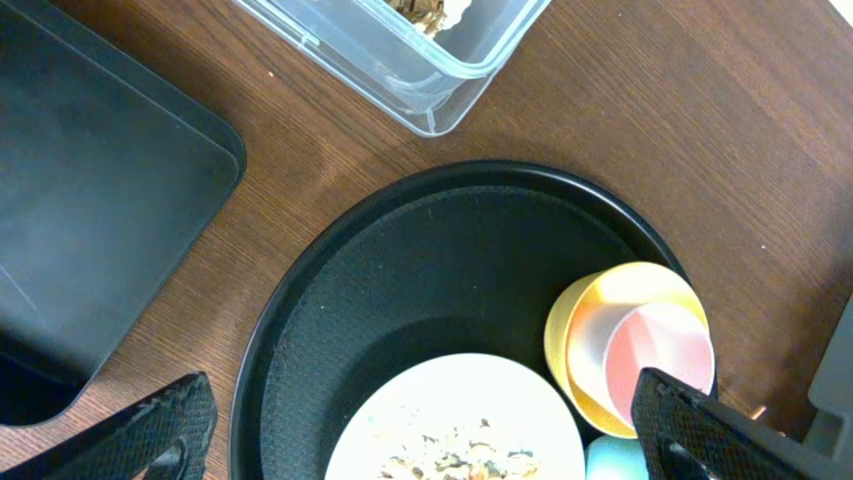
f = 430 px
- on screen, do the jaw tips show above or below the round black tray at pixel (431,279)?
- In the image, the jaw tips are below the round black tray at pixel (431,279).
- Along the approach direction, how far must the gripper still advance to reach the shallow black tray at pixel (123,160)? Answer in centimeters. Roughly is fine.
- It's 18 centimeters.
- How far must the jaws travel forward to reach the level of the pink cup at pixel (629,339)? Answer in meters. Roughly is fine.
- I'd say 0.13 meters.
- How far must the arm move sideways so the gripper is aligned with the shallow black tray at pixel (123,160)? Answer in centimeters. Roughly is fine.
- Looks like 18 centimeters to the left.
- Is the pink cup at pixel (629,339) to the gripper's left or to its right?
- Right.
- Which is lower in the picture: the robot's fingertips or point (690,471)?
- Point (690,471) is lower in the picture.
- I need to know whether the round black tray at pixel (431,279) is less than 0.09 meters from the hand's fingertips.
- no
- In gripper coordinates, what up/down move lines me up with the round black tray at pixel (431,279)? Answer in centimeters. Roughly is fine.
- The gripper should go 9 centimeters down.
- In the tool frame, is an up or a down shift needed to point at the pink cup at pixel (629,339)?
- It's down in the gripper's frame.
